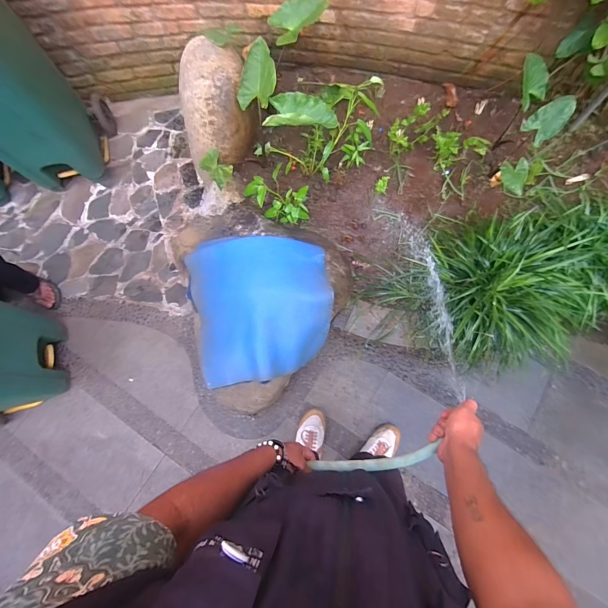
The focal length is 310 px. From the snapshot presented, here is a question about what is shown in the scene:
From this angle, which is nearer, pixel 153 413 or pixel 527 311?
pixel 527 311

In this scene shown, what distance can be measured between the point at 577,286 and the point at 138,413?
5.774 feet

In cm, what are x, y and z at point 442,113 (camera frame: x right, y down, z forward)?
(61.2, -84.1, 137.2)

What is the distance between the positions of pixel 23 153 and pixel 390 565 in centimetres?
191.1

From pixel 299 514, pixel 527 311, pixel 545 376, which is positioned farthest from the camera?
pixel 545 376

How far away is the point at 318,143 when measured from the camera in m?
1.39

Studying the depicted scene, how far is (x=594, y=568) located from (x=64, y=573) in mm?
1661

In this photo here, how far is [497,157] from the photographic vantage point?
136.4 centimetres

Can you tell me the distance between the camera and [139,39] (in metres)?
1.44

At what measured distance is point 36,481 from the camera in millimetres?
1270

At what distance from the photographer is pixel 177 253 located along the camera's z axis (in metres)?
1.45

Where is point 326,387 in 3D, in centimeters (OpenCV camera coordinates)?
(9.7, 35.8, 132.7)

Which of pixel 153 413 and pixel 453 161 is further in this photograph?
pixel 453 161

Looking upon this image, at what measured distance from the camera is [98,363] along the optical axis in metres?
1.38

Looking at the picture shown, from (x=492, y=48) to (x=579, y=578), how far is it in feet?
6.88

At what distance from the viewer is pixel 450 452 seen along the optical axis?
1.621ft

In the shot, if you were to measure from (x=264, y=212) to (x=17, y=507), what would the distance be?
1.59 meters

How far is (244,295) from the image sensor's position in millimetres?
1133

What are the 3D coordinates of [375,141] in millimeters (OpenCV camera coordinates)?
(346, -782, 1492)

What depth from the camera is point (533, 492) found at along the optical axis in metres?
1.19

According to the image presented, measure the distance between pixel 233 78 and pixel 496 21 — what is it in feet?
3.50

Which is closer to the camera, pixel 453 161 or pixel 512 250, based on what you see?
pixel 512 250

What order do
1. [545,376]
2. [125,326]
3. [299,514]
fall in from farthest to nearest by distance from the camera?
1. [125,326]
2. [545,376]
3. [299,514]
